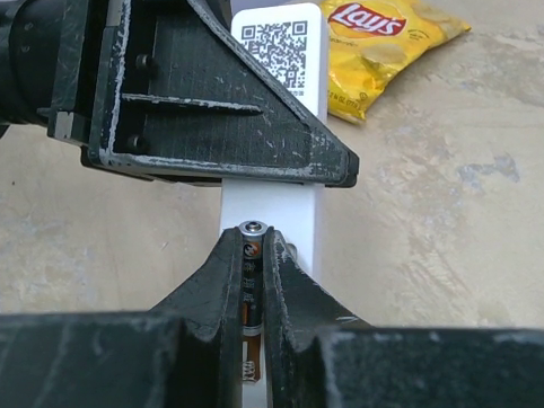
The camera sees the surface at (352, 230) at a depth of 380 mm.
Relative to the camera, the surface at (213, 200) sits at a depth of 406 mm.
Ranking the surface at (344, 62) and the surface at (176, 56) by depth, the farther comes out as the surface at (344, 62).
The surface at (475, 63) lies at roughly 494 mm from the camera.
Of the surface at (426, 351) and the surface at (137, 276), the more distant from the viewpoint is the surface at (137, 276).
